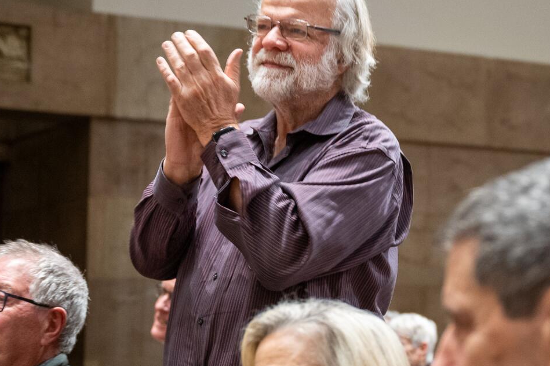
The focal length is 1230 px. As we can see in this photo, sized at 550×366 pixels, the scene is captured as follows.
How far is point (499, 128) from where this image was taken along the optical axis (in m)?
9.43

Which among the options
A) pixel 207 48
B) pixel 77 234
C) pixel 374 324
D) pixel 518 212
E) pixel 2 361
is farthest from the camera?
pixel 77 234

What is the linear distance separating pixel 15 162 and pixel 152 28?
202cm

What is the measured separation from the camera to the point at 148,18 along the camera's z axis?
8395 millimetres

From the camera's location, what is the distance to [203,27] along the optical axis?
844 cm

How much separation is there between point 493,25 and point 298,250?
7432 mm

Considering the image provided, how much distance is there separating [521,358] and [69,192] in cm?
758

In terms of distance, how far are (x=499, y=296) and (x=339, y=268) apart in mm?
1442

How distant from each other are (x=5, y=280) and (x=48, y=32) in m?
5.00

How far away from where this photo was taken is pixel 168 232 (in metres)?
2.89

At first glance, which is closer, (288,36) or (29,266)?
(288,36)

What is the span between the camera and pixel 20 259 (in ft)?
11.5

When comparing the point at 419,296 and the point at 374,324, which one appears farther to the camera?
the point at 419,296

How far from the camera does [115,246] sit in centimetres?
826

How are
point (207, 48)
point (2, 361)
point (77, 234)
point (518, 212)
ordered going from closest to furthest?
1. point (518, 212)
2. point (207, 48)
3. point (2, 361)
4. point (77, 234)

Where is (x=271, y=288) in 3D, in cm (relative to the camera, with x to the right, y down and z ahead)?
(-1, 23, 263)

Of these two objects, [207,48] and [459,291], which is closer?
[459,291]

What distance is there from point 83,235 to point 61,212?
48 cm

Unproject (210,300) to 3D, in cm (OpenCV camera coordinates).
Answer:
(-15, 26, 274)

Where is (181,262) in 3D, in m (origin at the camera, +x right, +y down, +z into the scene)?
(-0.23, 0.19, 2.98)

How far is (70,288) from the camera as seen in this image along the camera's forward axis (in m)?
3.50

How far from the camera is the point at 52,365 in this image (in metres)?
3.29

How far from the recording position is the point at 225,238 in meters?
2.83
